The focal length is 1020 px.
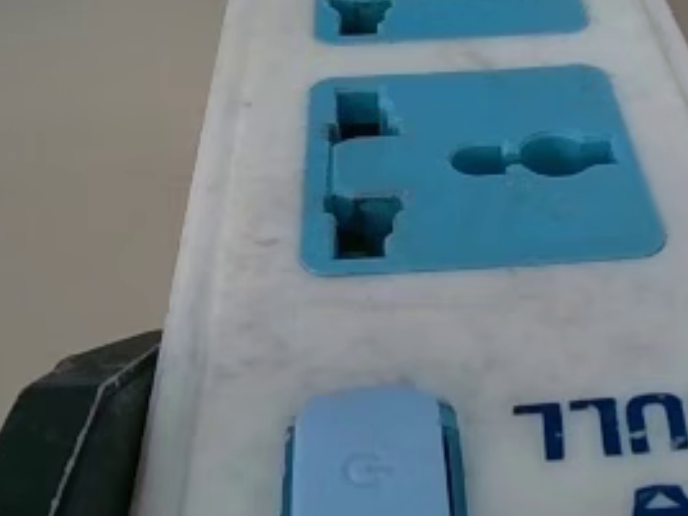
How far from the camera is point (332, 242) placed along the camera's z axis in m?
0.091

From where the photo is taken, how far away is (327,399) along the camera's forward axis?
0.072m

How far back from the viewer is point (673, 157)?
96 mm

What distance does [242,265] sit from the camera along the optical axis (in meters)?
0.089

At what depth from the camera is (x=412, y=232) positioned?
0.295 feet

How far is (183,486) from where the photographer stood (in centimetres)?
7.1

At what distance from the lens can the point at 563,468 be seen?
0.069 metres

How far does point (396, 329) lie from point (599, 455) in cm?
1.9

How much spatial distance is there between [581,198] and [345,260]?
2.3 cm

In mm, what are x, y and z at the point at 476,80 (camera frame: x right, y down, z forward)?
(14, -19, 108)

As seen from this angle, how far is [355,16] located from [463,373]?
0.062 meters

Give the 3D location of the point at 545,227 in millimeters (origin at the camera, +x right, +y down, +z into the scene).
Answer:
(18, -3, 89)

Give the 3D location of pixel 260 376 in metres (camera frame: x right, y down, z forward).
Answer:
(-0.006, 0.009, 0.078)

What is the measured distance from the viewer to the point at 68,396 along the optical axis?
0.077 m

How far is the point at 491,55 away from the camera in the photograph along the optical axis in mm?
112

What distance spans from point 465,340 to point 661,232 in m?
0.021

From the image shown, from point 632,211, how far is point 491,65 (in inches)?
1.13

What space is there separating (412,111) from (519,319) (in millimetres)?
32

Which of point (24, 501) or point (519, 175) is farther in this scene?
point (519, 175)
